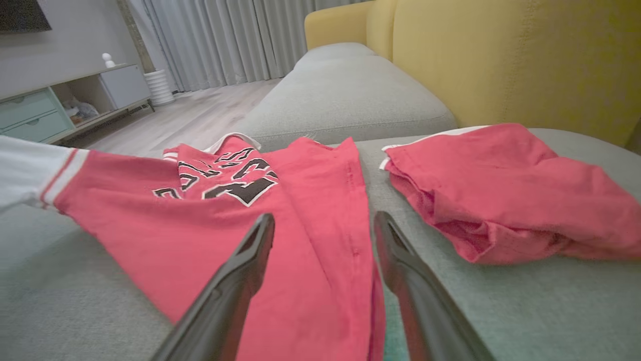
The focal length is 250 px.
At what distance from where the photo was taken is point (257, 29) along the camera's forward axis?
303.4 centimetres

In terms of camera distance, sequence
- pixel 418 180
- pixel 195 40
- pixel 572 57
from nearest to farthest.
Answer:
pixel 418 180, pixel 572 57, pixel 195 40

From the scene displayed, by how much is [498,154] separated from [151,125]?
2.603 metres

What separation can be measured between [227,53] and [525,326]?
3888 millimetres

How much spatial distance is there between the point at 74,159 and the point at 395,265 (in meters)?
0.316

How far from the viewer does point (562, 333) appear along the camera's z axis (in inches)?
4.92

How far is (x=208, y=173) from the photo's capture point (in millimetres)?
288

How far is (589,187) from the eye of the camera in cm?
17.3

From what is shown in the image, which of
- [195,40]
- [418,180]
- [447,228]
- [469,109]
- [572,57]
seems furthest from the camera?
[195,40]

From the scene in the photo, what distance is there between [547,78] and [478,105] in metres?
0.123

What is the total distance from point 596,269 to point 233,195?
0.902 ft

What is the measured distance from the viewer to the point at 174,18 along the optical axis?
2972 millimetres

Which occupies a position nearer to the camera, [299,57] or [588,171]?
[588,171]

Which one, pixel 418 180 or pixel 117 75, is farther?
pixel 117 75

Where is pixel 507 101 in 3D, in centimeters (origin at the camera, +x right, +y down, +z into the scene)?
(35.4, -19.1, 46.0)

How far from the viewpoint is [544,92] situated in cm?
42.3

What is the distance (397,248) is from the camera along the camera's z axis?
8.7 centimetres

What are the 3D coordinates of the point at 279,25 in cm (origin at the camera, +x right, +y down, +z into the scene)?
(-51.4, -216.7, 301.2)

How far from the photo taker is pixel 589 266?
15.1 centimetres

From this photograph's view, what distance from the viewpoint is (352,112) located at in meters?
0.575

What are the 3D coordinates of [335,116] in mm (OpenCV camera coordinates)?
(33, -197, 575)

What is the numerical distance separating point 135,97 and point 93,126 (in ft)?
1.680
